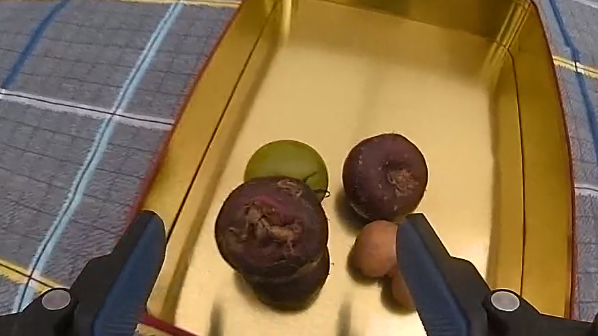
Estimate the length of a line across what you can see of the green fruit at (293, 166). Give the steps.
True size ≈ 3.5 cm
Endpoints: (251, 156), (328, 175)
Apparent size = sqrt((328 - 251)^2 + (175 - 156)^2) = 79 px
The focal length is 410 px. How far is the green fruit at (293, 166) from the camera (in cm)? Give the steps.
Depth = focal length * true size / apparent size = 410 * 3.5 / 79 = 18.2 cm
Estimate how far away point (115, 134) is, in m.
0.223
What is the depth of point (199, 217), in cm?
19.3
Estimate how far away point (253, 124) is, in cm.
22.6
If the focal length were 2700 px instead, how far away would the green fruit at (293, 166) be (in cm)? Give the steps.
Depth = focal length * true size / apparent size = 2700 * 3.5 / 79 = 119.6 cm
